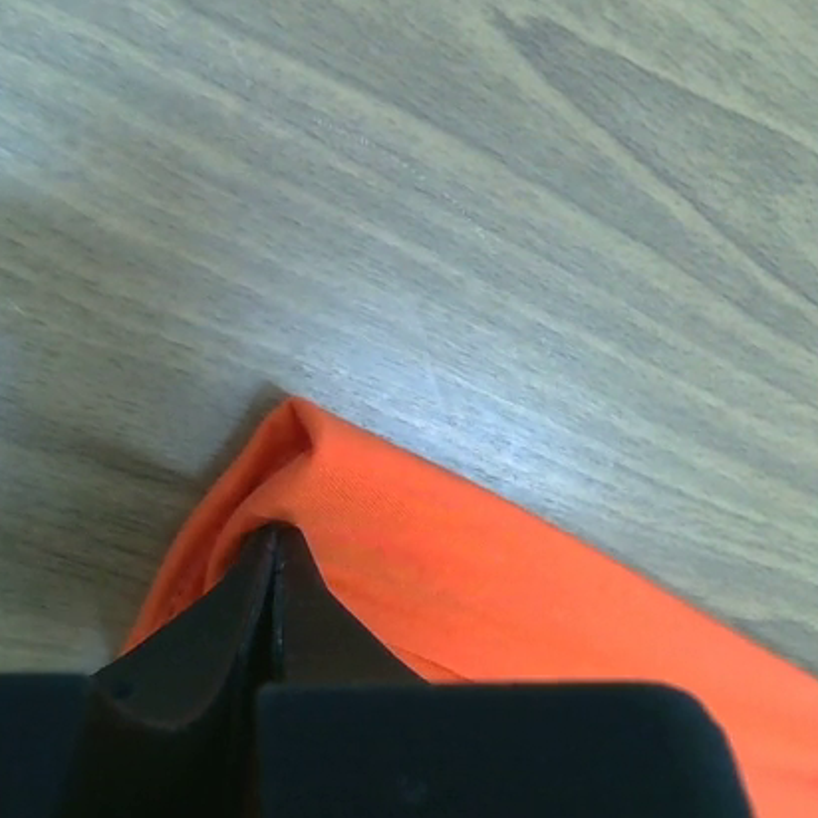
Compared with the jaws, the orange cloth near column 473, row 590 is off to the right.
